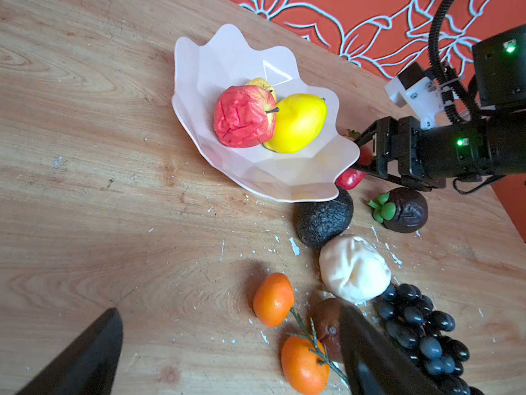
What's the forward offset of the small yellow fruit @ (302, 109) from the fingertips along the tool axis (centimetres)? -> 25.2 cm or so.
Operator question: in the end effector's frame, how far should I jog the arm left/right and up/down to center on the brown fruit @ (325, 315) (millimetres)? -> The gripper should go 93 mm right and 129 mm down.
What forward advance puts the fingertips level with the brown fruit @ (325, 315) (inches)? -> 3.8 in along the approach axis.
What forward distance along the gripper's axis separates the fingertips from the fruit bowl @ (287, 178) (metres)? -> The fruit bowl @ (287, 178) is 0.222 m ahead.
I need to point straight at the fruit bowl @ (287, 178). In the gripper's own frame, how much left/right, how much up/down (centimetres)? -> The in-plane displacement from the gripper axis to the fruit bowl @ (287, 178) amounts to 7.6 cm right and 5.8 cm down.
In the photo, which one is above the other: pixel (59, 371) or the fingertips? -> In the photo, the fingertips are above pixel (59, 371).
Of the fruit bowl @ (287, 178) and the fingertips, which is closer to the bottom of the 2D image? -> The fingertips are closer to the bottom edge than the fruit bowl @ (287, 178).
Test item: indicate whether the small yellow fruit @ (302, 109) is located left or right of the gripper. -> I'm going with right.
